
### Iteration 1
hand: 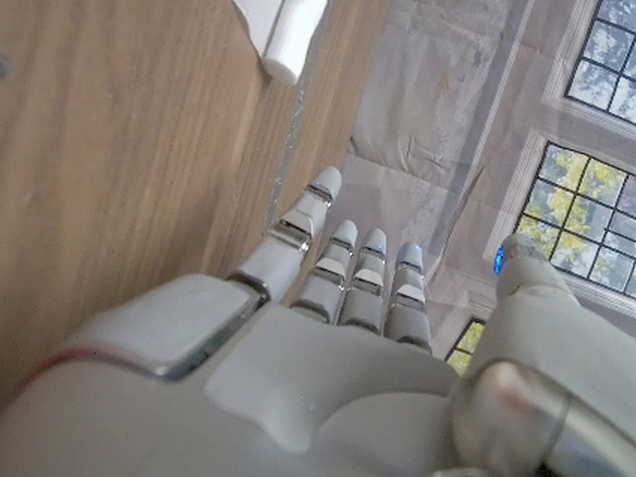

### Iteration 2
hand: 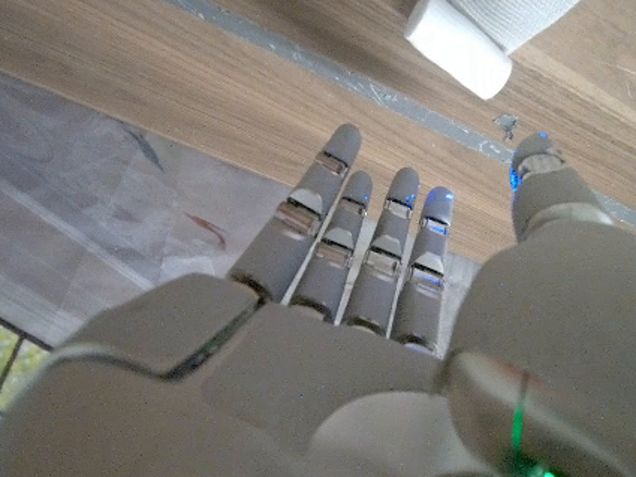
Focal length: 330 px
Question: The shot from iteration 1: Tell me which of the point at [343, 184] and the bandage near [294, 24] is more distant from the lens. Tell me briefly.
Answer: The point at [343, 184].

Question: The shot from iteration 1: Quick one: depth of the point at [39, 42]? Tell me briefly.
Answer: Close to 10.4 cm.

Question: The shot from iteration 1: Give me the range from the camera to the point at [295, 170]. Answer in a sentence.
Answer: The point at [295, 170] sits about 33.1 cm away.

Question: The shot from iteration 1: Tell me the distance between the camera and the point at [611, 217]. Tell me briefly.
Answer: Roughly 44.7 cm.

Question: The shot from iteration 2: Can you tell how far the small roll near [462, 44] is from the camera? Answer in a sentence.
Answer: The depth is 15.1 cm.

